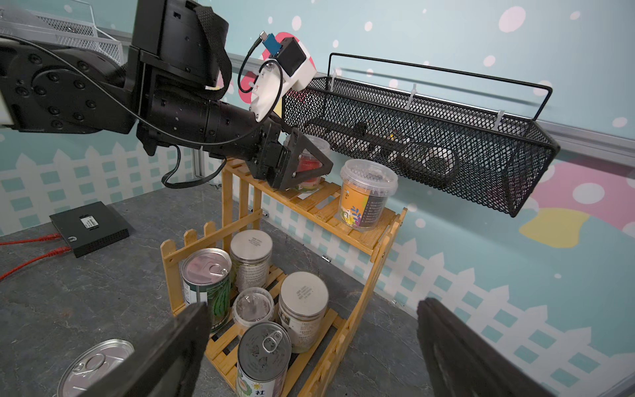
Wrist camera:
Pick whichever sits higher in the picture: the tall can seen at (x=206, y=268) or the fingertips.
In the picture, the tall can seen at (x=206, y=268) appears higher than the fingertips.
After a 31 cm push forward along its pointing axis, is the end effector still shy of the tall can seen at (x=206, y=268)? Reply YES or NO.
NO
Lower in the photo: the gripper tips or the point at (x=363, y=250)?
The gripper tips are lower in the photo.
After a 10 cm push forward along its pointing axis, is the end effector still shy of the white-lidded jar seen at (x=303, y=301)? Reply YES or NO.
YES
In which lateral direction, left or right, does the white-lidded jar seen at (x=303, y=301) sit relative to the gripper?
Left, as far as I can tell.
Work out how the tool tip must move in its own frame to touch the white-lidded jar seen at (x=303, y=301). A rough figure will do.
The gripper should go 2 cm to the left, 23 cm down and 19 cm forward.
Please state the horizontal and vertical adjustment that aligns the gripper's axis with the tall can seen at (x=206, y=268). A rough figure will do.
The in-plane displacement from the gripper axis to the tall can seen at (x=206, y=268) amounts to 18 cm to the left and 18 cm down.
